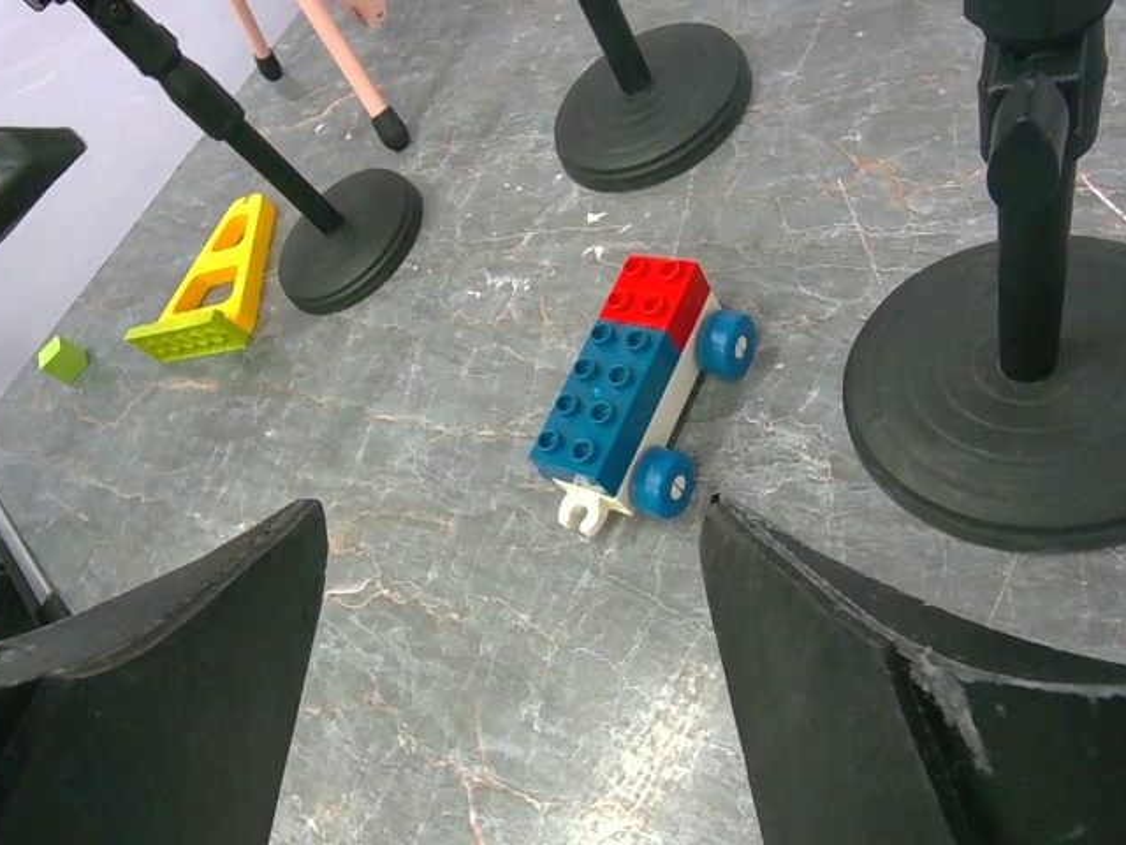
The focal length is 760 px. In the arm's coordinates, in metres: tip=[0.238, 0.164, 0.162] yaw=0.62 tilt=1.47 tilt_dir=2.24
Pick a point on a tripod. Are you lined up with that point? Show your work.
Tripod: at (1054, 412)
Going straight down, the gripper lands at: (722, 681)
Gap right in the picture ≈ 0.119 m
Gap up in the picture ≈ 0.062 m
Picture right, in the arm's axes = (cos(yaw), sin(yaw)) = (cos(0.62), sin(0.62)) = (0.814, 0.581)
Picture up, in the arm's axes = (-sin(yaw), cos(yaw)) = (-0.581, 0.814)
Move = gap right × picture right + gap up × picture up = 0.119 × (0.814, 0.581) + 0.062 × (-0.581, 0.814) = (0.061, 0.120) m
New position = tip + move = (0.238, 0.164) + (0.061, 0.120) = (0.299, 0.284) m
Length of the move = √(0.061² + 0.120²) = 0.135 m
Lined up (within 0.02 m)? 0.135 ≥ 0.02, so no
